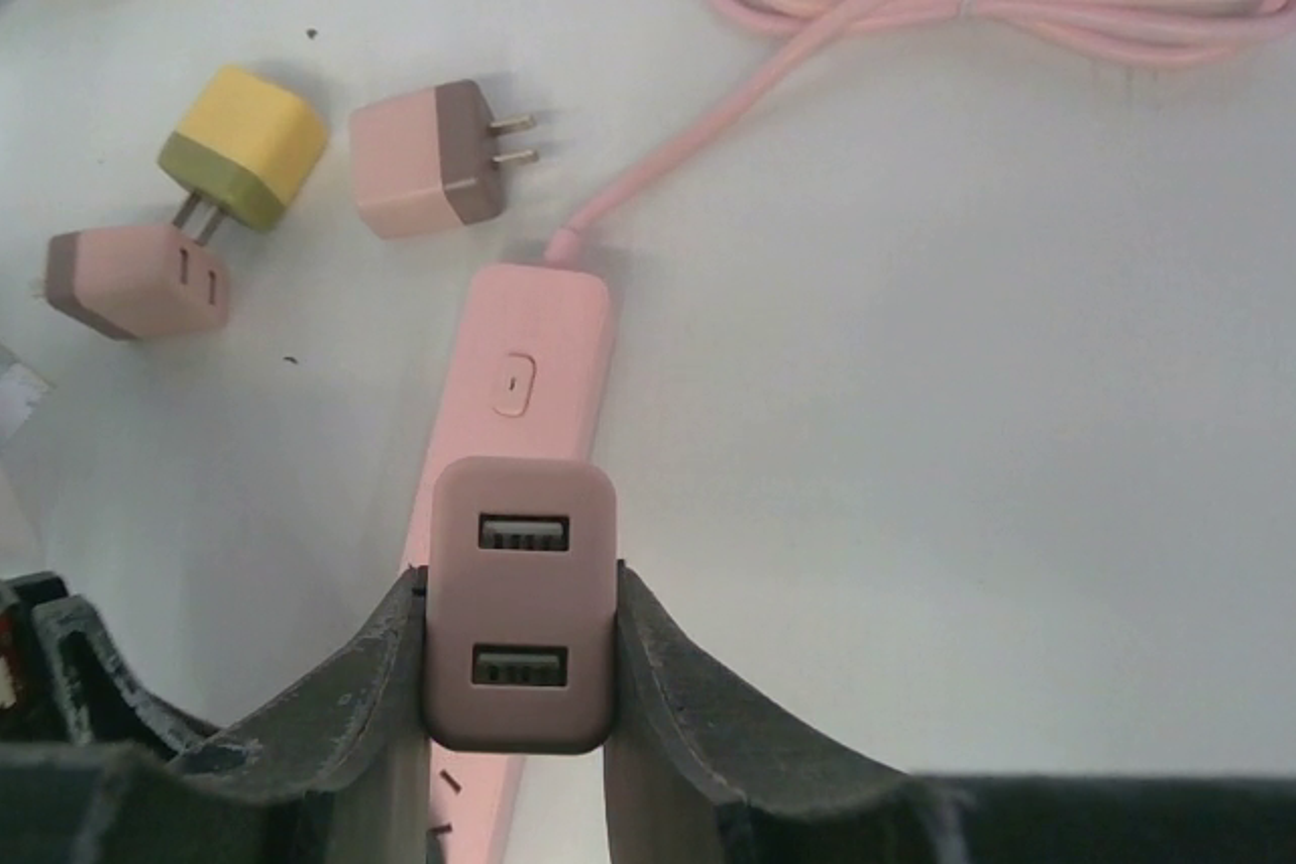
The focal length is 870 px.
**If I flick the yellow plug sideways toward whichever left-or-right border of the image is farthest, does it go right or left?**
right

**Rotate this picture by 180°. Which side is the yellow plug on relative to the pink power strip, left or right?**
right

